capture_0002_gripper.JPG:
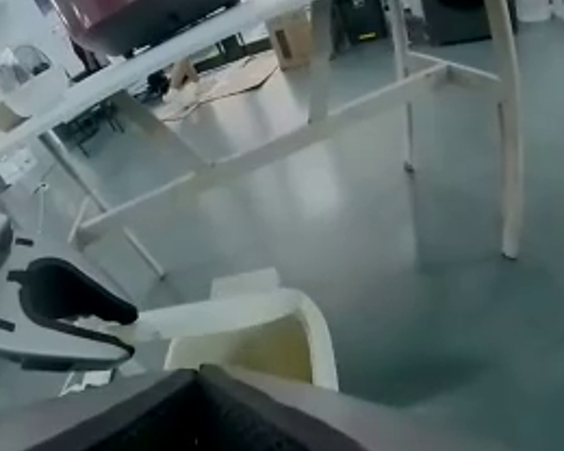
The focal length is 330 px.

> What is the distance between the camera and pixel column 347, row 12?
2.31 m
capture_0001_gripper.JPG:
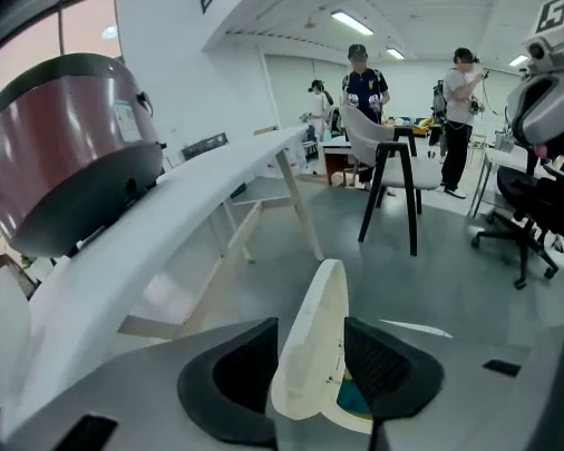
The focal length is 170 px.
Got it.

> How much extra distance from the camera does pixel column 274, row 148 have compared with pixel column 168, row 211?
0.13 m
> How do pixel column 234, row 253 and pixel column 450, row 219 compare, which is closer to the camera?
pixel column 234, row 253
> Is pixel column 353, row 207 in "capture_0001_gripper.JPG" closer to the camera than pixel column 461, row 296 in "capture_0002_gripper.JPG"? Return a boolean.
false
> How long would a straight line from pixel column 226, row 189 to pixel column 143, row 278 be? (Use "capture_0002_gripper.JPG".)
0.57 m
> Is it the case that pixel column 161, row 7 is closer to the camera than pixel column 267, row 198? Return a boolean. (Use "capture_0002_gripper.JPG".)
true
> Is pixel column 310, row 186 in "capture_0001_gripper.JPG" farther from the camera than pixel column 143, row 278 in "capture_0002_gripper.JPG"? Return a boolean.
true
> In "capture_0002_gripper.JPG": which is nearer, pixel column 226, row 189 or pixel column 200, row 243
pixel column 200, row 243
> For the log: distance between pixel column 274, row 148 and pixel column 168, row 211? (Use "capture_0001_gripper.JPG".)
0.19 m
